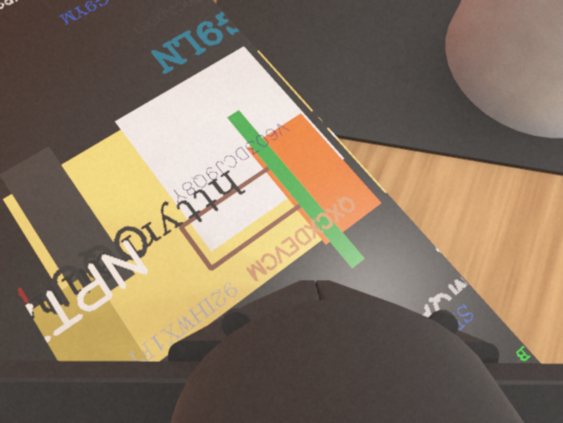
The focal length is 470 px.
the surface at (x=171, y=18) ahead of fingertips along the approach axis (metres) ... 0.065
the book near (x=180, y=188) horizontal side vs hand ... left
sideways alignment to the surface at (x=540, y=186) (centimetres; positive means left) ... -9.0
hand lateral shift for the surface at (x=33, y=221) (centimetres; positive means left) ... 8.4
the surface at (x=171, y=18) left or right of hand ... left
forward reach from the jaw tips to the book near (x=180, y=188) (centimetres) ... 2.4
